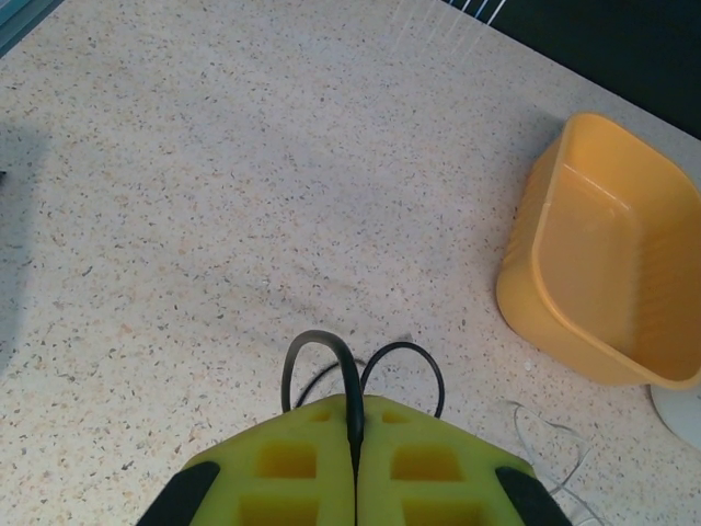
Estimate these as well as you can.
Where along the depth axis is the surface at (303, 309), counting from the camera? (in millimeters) 301 millimeters, roughly.
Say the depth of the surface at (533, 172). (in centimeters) Its depth is about 41.4 centimeters.
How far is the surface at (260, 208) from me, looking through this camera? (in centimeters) It's roughly 32.3 centimeters from the lens.
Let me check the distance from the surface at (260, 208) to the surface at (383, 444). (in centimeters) approx 27.3 centimeters
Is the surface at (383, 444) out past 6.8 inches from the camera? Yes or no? No
